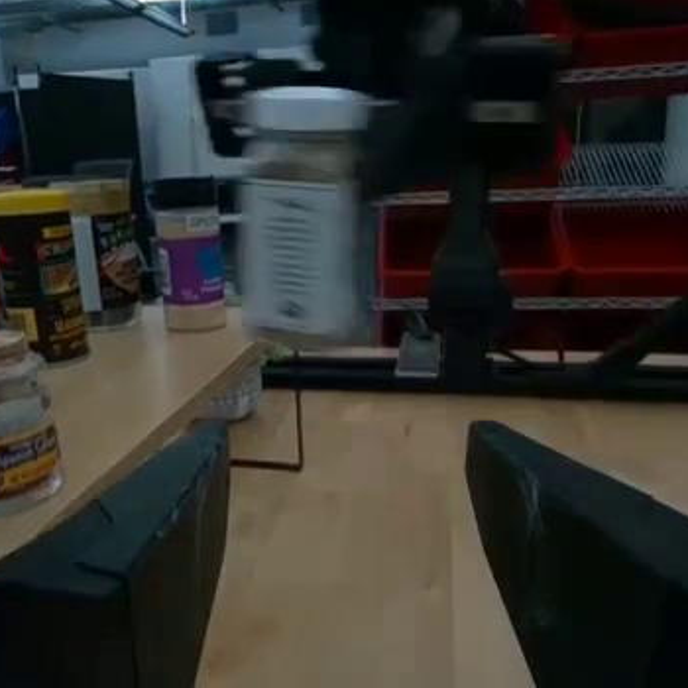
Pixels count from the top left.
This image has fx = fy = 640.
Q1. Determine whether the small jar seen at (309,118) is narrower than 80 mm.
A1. yes

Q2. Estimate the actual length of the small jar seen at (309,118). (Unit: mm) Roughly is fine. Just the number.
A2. 104

